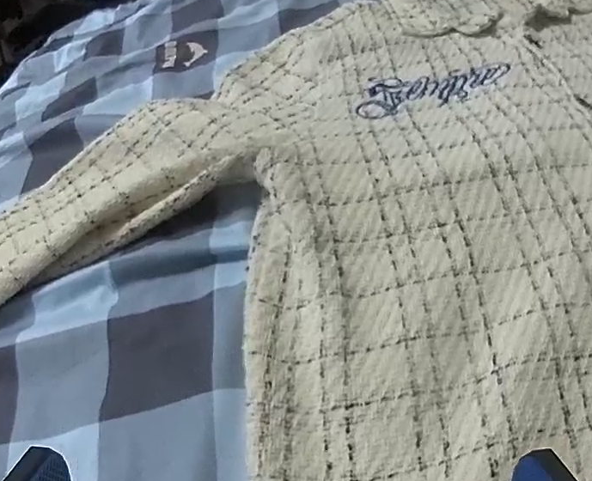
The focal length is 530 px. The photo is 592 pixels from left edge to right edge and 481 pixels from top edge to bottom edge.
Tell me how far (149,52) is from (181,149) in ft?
0.859

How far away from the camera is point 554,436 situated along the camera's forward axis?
217 millimetres

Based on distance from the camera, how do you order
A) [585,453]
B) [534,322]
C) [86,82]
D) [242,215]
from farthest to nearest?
[86,82] > [242,215] > [534,322] > [585,453]

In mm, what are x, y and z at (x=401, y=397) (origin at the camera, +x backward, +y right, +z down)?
(-249, 52, 76)

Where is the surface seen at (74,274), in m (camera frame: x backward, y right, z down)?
(-0.382, -0.170, 0.023)

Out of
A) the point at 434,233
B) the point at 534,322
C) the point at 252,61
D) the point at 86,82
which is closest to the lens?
the point at 534,322

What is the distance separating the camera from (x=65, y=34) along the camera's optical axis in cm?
85.0

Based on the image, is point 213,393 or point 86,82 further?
point 86,82

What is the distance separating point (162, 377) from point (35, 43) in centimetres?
85.7

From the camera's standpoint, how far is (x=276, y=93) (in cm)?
48.5

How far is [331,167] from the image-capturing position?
360 millimetres

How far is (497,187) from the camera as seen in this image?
32.5 centimetres

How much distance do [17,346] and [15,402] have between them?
0.046m

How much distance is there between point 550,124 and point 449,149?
80 mm

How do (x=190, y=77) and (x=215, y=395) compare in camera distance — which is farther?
(x=190, y=77)

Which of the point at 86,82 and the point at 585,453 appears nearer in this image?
the point at 585,453

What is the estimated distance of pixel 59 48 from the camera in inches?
31.17

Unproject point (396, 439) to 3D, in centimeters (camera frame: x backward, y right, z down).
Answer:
(-23.5, 4.8, 9.3)

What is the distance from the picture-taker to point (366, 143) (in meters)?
0.379

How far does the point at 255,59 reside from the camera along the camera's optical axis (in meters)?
0.520

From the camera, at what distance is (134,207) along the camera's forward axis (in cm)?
39.7

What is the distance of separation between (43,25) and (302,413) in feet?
3.125

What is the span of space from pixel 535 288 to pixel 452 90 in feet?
0.701
